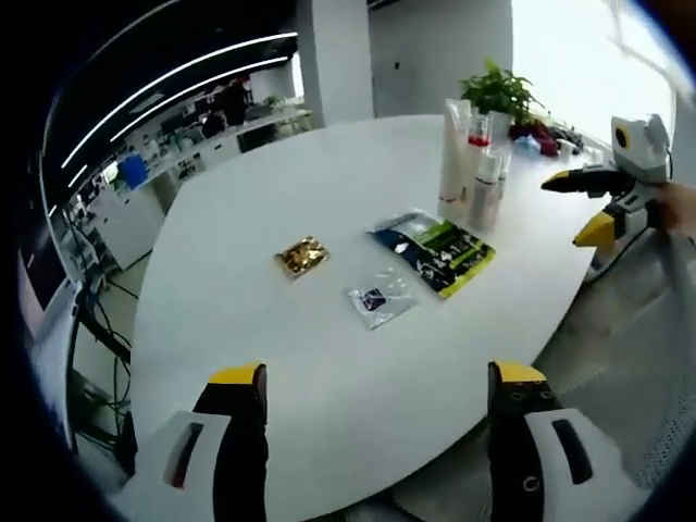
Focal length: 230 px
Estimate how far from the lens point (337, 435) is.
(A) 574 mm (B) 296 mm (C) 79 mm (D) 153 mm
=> (D) 153 mm
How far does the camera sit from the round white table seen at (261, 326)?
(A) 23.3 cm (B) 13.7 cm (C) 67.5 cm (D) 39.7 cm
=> (A) 23.3 cm
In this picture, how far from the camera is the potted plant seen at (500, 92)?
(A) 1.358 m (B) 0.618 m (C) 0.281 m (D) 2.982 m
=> (B) 0.618 m
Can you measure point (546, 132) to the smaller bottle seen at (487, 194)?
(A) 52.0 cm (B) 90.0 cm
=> (B) 90.0 cm
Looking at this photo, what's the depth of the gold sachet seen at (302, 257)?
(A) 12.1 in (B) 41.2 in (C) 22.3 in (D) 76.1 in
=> (A) 12.1 in
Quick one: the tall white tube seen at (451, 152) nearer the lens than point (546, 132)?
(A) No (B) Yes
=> (B) Yes
